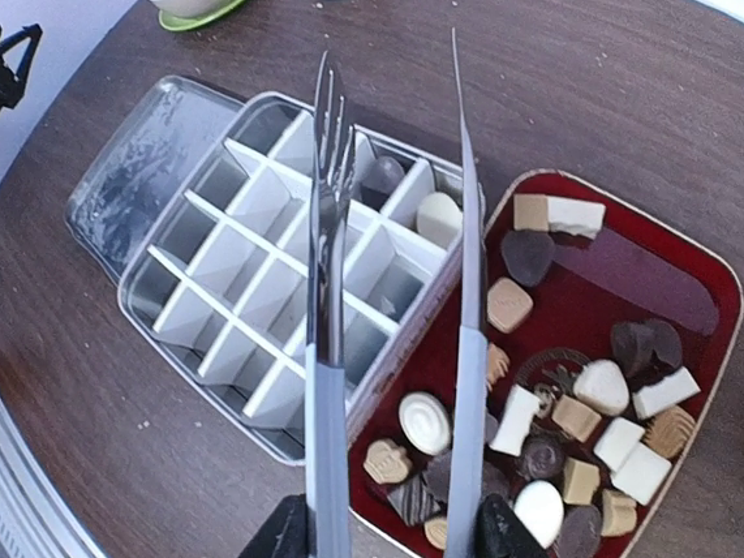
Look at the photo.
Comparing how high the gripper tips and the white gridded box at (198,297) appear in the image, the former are lower.
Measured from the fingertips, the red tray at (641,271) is 22.8 cm away.
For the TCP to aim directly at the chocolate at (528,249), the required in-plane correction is 8.0 cm right and 0.3 cm up.
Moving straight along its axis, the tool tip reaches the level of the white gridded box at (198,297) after 18.0 cm.
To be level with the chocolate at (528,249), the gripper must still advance 17.0 cm.
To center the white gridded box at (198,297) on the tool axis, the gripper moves 12.4 cm left and 3.3 cm down.
